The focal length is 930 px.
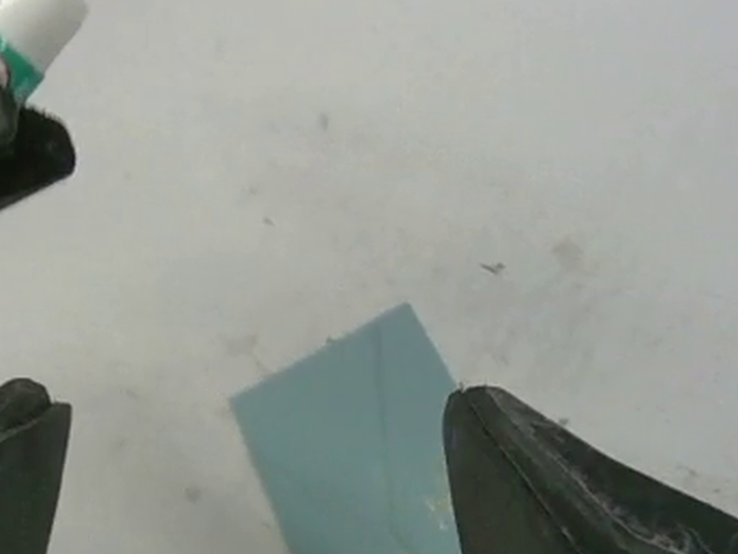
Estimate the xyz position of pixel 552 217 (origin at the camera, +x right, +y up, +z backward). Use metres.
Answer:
(0.096, 0.031, -0.506)

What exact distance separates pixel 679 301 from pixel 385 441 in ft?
0.516

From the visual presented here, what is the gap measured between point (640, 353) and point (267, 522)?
0.199 meters

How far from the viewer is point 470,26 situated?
0.588 meters

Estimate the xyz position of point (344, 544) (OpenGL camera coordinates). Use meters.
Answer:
(-0.013, -0.129, -0.448)

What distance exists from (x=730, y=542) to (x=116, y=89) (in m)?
0.626

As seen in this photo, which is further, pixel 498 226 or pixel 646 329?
pixel 498 226

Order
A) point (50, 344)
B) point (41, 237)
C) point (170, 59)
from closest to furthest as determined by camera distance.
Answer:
1. point (50, 344)
2. point (41, 237)
3. point (170, 59)

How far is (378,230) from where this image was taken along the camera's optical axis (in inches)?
20.95

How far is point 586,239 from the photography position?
1.626 ft

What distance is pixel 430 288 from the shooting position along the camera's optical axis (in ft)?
1.657

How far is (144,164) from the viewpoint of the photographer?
608mm

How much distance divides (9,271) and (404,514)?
0.316 m

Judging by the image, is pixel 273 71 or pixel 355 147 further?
pixel 273 71

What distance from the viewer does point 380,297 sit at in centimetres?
51.0

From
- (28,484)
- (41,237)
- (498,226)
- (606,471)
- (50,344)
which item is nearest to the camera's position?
(606,471)

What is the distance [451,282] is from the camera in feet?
1.654

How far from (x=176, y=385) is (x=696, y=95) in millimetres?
324

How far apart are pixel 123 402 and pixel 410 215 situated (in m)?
0.195

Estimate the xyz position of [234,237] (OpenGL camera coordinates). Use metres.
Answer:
(-0.082, 0.024, -0.557)

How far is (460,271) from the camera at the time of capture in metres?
0.505

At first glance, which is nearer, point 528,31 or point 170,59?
point 528,31

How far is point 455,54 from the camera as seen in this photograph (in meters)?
0.580
